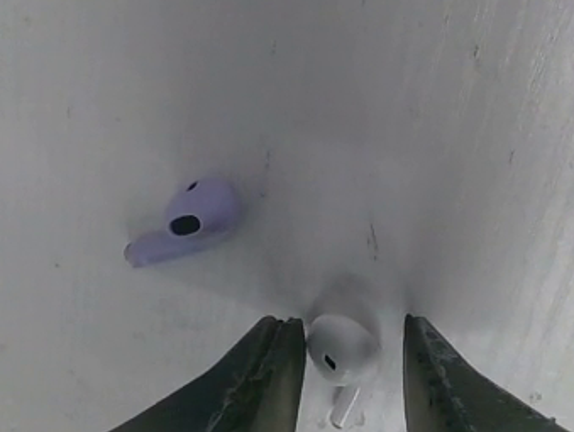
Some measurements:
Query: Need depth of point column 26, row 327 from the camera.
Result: I'd estimate 0.176m.
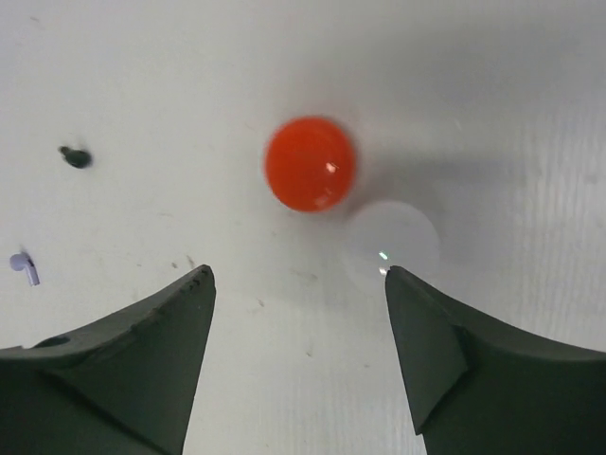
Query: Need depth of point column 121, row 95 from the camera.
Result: I'd estimate 0.255m.
